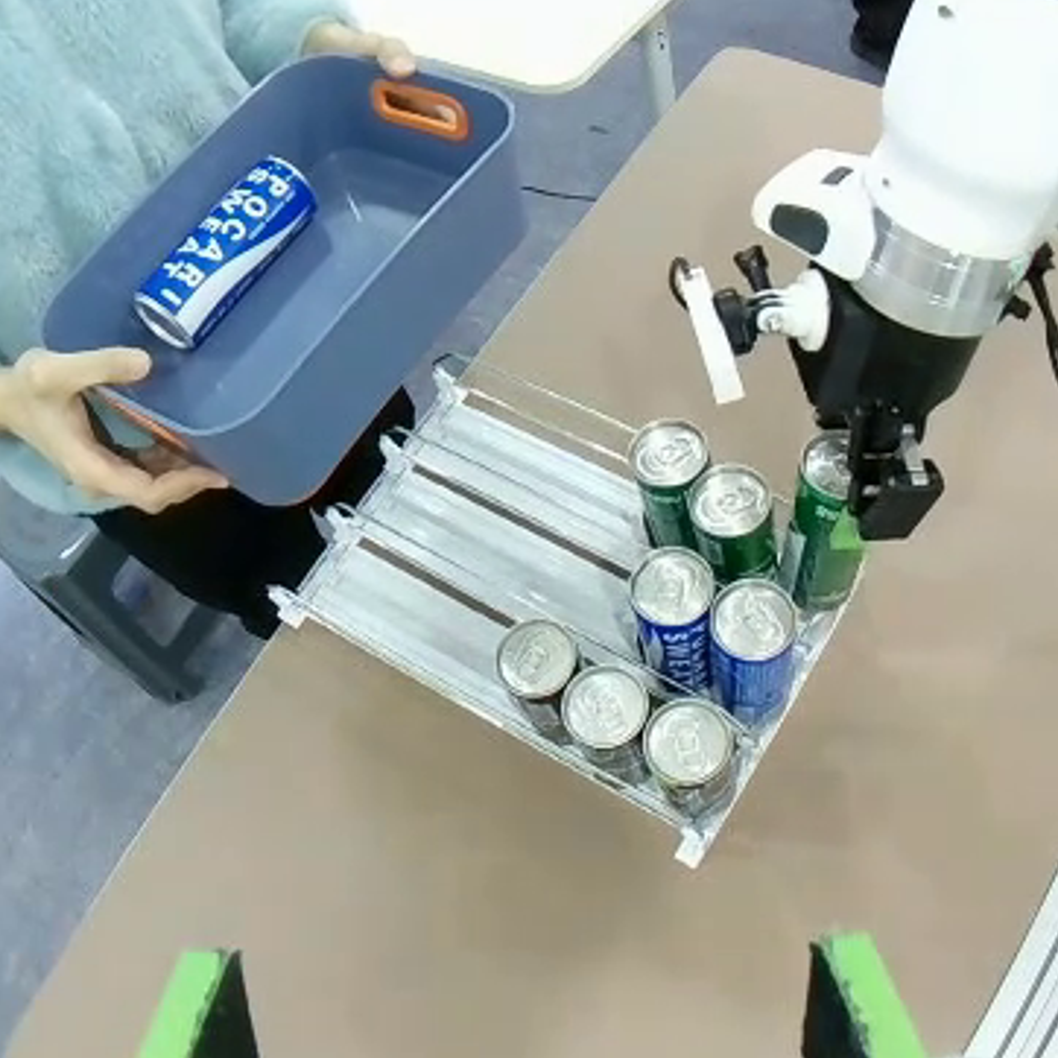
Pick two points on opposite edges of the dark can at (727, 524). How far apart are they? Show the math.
Real size ≈ 4.8 cm
Edges: (694, 527), (773, 520)
Size in pixels = √((773 − 694)² + (527 − 520)²) = 79 px
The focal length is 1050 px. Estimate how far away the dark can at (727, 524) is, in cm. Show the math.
Distance from the camera = focal length × real size / size in pixels = 1050 × 4.8 / 79 = 63.8 cm
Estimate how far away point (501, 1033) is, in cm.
67.7
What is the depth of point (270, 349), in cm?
66.4
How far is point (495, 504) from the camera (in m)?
0.820
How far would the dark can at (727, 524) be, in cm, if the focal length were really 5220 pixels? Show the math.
Distance from the camera = focal length × real size / size in pixels = 5220 × 4.8 / 79 = 317.2 cm
